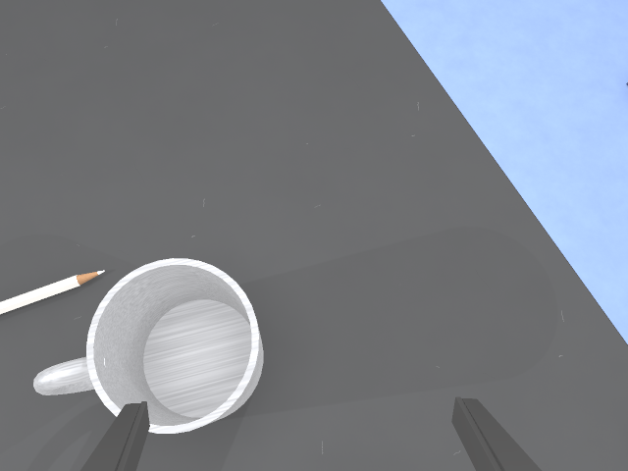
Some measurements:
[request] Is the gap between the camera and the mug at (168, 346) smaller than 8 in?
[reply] no
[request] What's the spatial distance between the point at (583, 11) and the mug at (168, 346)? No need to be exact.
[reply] The point at (583, 11) and the mug at (168, 346) are 68 in apart.
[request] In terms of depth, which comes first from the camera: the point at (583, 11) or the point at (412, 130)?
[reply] Between the point at (583, 11) and the point at (412, 130), the lens is nearest to the point at (412, 130).
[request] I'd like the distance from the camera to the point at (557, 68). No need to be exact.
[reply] The camera is separated from the point at (557, 68) by 58 in.
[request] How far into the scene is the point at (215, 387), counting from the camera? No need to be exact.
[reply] Looking through the camera, the point at (215, 387) is about 11 in away.
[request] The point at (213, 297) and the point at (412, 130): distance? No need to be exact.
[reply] The actual distance between the point at (213, 297) and the point at (412, 130) is close to 7 in.
